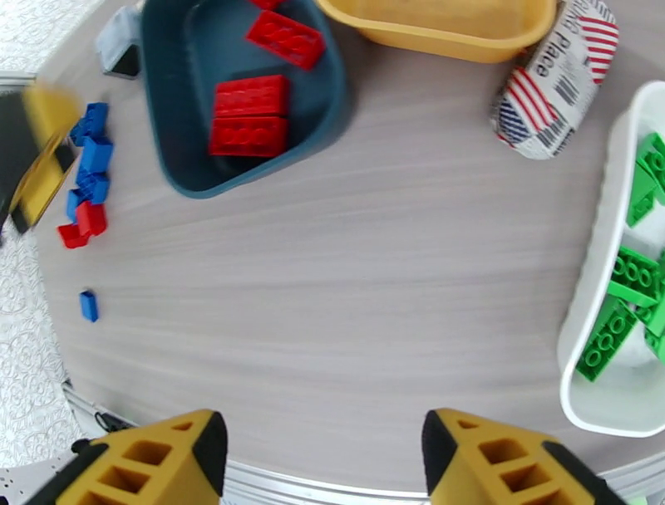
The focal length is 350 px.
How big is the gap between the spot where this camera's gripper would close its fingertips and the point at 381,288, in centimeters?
18.7

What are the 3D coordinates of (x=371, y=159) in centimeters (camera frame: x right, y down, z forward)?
(3.1, -7.2, 25.6)

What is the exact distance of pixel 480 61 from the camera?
0.656ft

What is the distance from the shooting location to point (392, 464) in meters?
0.30

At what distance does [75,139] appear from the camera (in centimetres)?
36.4

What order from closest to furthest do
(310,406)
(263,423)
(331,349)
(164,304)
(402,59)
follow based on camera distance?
(402,59) < (331,349) < (310,406) < (263,423) < (164,304)

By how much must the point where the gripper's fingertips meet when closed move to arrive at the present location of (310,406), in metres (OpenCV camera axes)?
(-0.021, 0.096, 0.227)

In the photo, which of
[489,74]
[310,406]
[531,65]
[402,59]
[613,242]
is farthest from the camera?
[310,406]

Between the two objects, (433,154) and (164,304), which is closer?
(433,154)

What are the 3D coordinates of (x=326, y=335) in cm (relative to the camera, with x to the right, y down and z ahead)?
(-0.3, 6.7, 29.7)

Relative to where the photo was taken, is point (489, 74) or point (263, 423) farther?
point (263, 423)

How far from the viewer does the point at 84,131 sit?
1.161 feet

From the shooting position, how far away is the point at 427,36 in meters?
0.17

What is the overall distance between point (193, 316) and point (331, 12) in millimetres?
314

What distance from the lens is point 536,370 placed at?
23.5cm

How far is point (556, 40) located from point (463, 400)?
28.8 centimetres

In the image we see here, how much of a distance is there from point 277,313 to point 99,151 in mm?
297

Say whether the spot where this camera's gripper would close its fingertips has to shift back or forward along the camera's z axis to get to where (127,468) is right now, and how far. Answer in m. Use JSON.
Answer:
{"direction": "back", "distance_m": 0.035}

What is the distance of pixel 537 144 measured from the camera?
192mm

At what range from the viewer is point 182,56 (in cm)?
28.2

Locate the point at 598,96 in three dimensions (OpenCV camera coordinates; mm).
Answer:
(206, -122, 180)

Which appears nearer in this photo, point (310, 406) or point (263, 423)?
point (310, 406)

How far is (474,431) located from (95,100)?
0.54 meters

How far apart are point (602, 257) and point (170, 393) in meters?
0.48

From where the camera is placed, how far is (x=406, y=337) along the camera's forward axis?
271mm

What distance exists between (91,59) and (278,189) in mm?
409

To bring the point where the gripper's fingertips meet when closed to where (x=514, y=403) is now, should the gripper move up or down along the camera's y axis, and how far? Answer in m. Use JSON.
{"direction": "down", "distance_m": 0.076}
